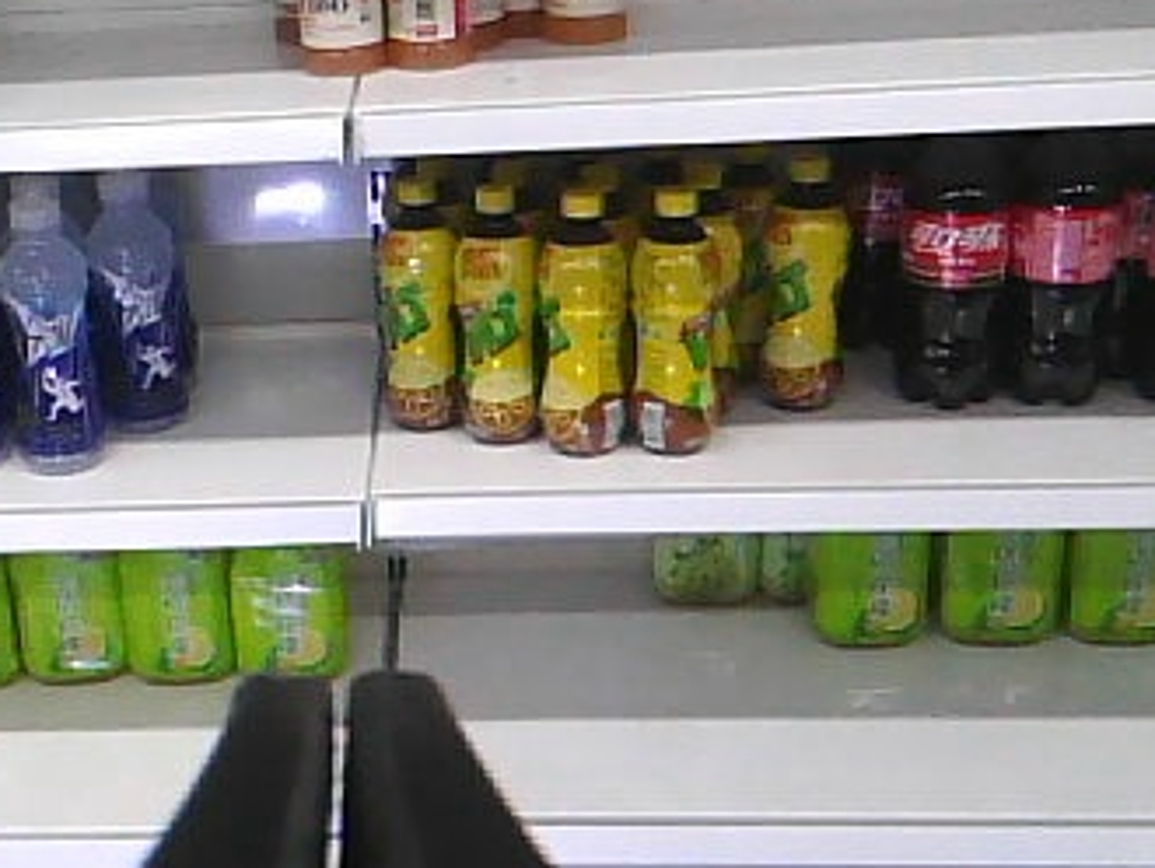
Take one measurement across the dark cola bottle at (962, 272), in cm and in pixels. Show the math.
Physical size ≈ 6.6 cm
Endpoints: (900, 270), (1002, 274)
Size in the image = sqrt((1002 - 900)^2 + (274 - 270)^2) = 102 px
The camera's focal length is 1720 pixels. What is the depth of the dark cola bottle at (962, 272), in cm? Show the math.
Depth = focal length * physical size / size in the image = 1720 * 6.6 / 102 = 111.3 cm
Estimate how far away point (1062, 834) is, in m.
1.20
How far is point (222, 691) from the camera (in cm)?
153.3
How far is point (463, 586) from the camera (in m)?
1.50
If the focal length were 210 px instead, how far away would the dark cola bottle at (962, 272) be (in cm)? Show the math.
Depth = focal length * physical size / size in the image = 210 * 6.6 / 102 = 13.6 cm
